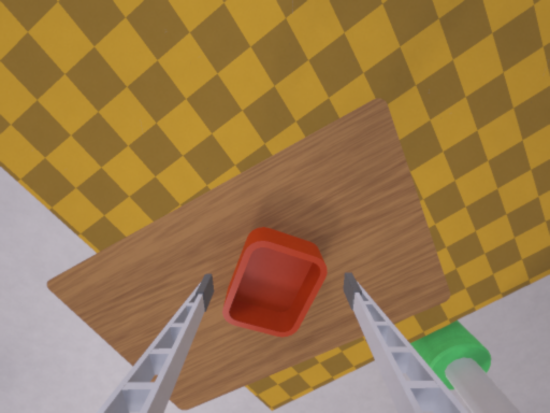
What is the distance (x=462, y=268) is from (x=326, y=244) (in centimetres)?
18.1

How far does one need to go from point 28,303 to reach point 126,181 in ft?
4.58

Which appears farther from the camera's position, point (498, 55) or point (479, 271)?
point (479, 271)

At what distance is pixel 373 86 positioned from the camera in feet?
0.69

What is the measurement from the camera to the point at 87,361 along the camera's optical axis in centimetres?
118.6

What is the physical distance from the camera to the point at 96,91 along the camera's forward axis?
203 millimetres

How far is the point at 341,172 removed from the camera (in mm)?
235

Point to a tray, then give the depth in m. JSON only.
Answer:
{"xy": [274, 283], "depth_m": 0.274}

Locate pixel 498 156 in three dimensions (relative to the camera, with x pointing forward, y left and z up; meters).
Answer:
(0.236, -0.239, 0.053)

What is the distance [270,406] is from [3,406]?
6.488 ft

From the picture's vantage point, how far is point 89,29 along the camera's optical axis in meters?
0.19

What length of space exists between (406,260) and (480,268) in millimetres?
100

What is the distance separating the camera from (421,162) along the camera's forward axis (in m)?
0.23

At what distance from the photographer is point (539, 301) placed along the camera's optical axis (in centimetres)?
117.1

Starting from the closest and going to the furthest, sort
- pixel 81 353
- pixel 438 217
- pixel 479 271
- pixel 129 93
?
pixel 129 93 < pixel 438 217 < pixel 479 271 < pixel 81 353

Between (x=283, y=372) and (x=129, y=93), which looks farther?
(x=283, y=372)

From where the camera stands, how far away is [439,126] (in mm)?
224

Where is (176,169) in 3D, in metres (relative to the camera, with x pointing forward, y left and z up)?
(0.228, 0.101, 0.038)
